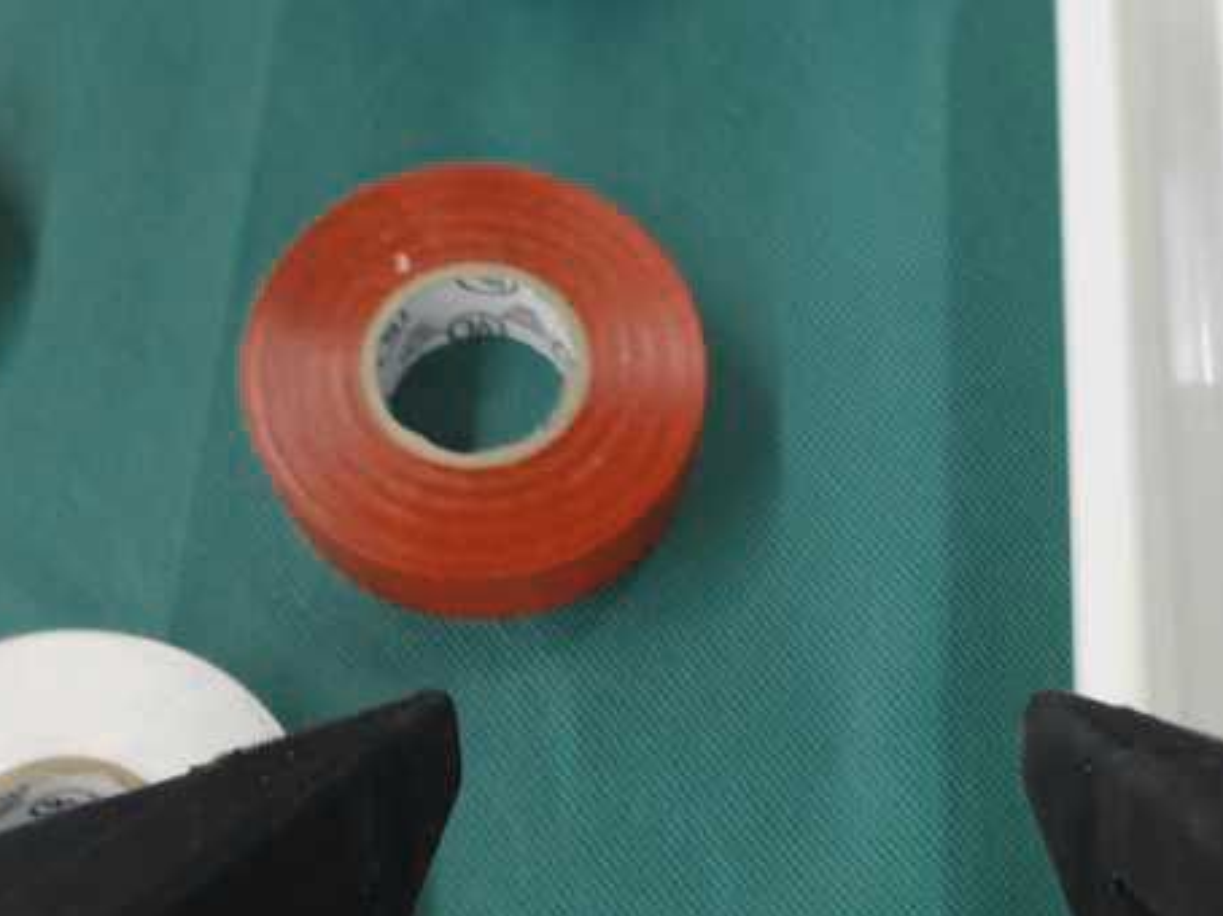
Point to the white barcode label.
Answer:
Not visible.
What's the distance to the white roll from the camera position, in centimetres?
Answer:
25.5 cm.
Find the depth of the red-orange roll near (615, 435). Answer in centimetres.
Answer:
27.6 cm.
